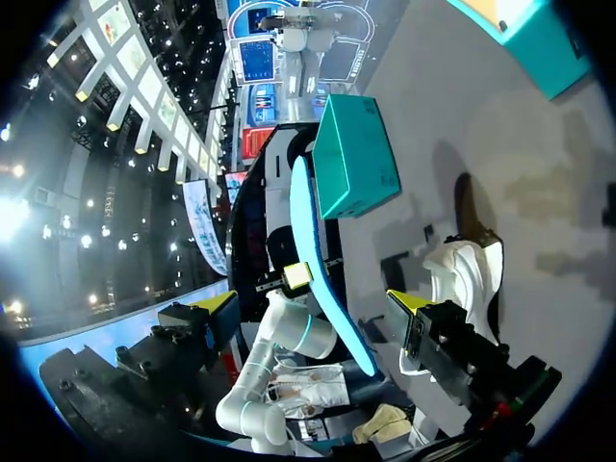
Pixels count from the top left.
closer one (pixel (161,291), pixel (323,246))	Pixel (323,246).
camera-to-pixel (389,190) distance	1.5 feet.
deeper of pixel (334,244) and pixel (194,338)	Pixel (334,244).
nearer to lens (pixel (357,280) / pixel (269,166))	Pixel (357,280).
